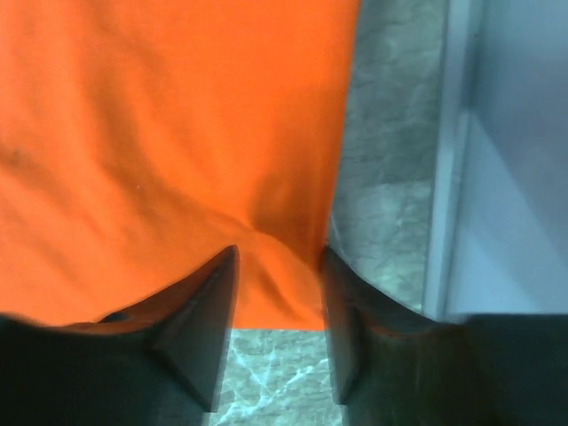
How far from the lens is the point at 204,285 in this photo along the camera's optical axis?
0.10m

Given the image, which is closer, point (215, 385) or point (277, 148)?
point (215, 385)

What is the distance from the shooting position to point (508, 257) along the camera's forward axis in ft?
0.54

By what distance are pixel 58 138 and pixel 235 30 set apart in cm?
8.0

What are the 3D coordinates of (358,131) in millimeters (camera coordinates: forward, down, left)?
(162, -37, -31)

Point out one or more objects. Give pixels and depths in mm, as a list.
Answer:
- pale rail (444, 177): 176 mm
- t-shirt (177, 115): 134 mm

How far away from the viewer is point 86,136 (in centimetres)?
13.3

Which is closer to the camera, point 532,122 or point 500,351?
point 500,351

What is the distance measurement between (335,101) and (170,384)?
11.1 cm

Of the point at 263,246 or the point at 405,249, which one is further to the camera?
the point at 405,249

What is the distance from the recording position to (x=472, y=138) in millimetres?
166

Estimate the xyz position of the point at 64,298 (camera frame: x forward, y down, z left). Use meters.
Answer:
(0.170, 0.043, 0.111)

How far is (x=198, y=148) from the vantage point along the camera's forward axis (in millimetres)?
140

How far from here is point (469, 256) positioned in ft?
0.64

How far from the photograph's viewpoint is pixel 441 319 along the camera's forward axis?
22.9 cm

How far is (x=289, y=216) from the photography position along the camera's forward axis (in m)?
0.16

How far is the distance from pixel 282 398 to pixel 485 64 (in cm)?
26.0

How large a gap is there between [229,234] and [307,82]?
0.07 m
